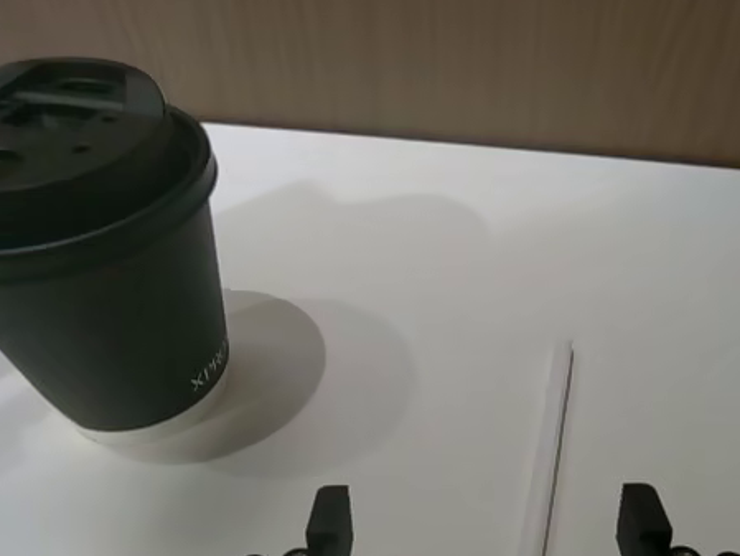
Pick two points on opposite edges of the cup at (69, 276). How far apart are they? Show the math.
Physical size ≈ 11.7 cm
Edge pixels: (57, 57), (78, 423)
Apparent size = √((78 - 57)² + (423 - 57)²) = 367 px
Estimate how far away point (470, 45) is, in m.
0.358
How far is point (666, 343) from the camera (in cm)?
28.0
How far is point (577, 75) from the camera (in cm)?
36.0
